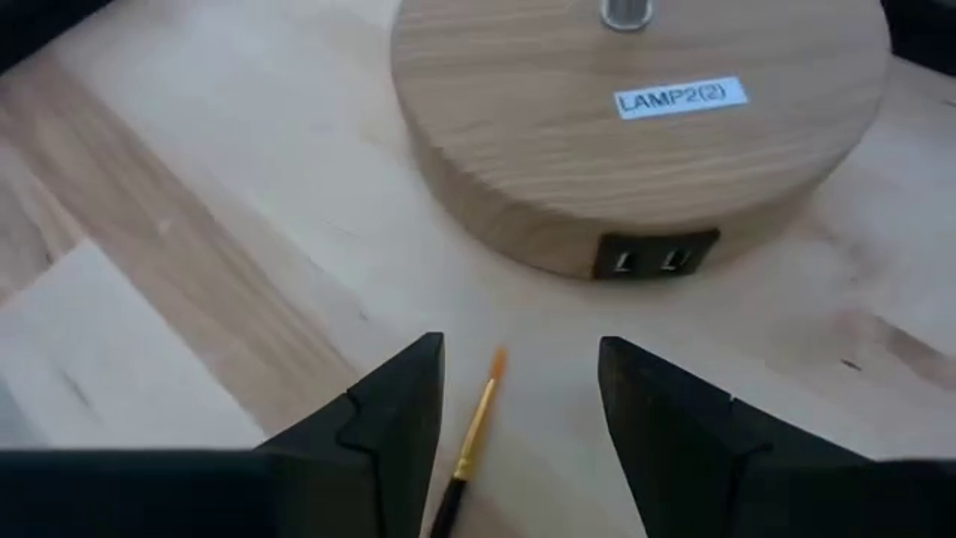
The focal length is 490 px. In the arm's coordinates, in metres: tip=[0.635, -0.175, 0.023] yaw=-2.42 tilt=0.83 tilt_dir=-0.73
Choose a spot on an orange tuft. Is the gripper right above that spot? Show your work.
Orange tuft: pixel (499, 360)
Where the gripper would land: (528, 377)
Offset right in the picture ≈ -0.007 m
Offset up in the picture ≈ 0.005 m
Picture right, in the arm's axes = (cos(yaw), sin(yaw)) = (cos(-2.42), sin(-2.42)) = (-0.751, -0.661)
Picture up, in the arm's axes = (-sin(yaw), cos(yaw)) = (0.661, -0.751)
Move = offset right * picture right + offset up * picture up = -0.007 * (-0.751, -0.661) + 0.005 * (0.661, -0.751) = (0.009, 0.001) m
Goal = tip + move = (0.635, -0.175) + (0.009, 0.001) = (0.644, -0.174) m
Distance to move = sqrt(0.009^2 + 0.001^2) = 0.009 m
Lined up (within 0.02 m)? 0.009 < 0.02, so yes
